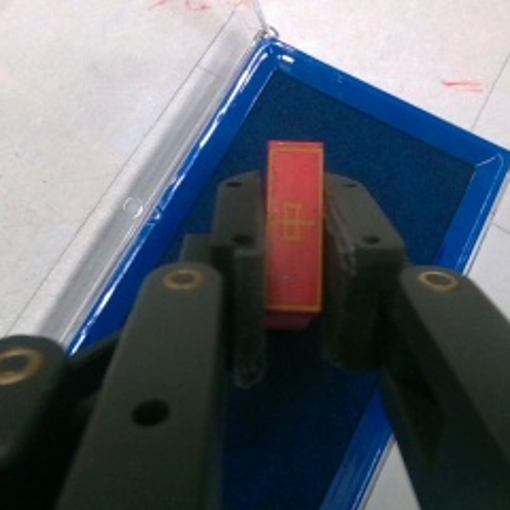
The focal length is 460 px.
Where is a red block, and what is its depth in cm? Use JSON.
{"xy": [294, 241], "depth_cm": 10.0}
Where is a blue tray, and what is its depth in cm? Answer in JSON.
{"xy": [430, 181], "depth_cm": 13.2}
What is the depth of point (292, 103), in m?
0.137
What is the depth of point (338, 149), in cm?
13.4
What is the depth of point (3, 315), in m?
0.136
